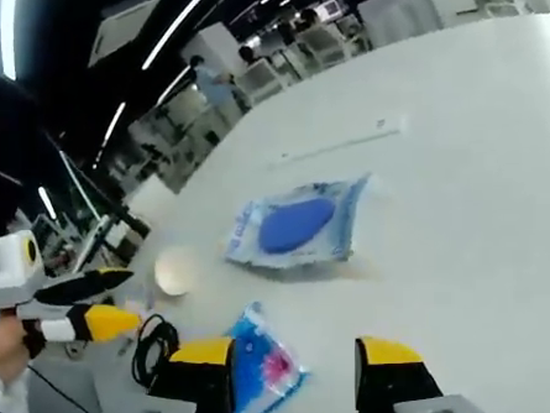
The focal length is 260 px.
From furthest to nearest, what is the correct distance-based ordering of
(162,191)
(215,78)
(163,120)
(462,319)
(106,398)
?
(163,120) → (215,78) → (162,191) → (106,398) → (462,319)

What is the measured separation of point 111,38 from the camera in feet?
7.583

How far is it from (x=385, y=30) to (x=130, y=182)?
529.2cm

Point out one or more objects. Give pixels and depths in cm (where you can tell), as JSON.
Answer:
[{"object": "floral packet", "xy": [266, 360], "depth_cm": 19.3}, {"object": "table", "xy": [498, 156], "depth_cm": 18.8}, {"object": "cable", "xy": [155, 348]}, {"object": "disc", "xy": [298, 225], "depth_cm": 29.0}, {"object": "cup", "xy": [176, 270], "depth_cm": 36.9}]

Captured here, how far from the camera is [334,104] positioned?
552 mm

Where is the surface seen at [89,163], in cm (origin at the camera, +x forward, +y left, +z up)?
(450.0, 394.9, 96.4)

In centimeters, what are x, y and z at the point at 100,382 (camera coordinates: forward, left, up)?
(35.2, 36.6, -34.9)

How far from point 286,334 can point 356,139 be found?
0.972ft

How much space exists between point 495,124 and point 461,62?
0.252m

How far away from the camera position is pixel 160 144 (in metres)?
5.090

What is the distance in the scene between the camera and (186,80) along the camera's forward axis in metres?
4.724

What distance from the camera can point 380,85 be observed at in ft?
1.578

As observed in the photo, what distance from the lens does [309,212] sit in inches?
11.63

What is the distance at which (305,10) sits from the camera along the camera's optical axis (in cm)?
216.4

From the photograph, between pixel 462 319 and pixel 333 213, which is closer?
pixel 462 319

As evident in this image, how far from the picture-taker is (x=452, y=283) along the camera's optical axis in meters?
0.151

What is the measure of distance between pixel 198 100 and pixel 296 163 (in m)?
4.979

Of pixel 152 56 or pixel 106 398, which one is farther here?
pixel 152 56
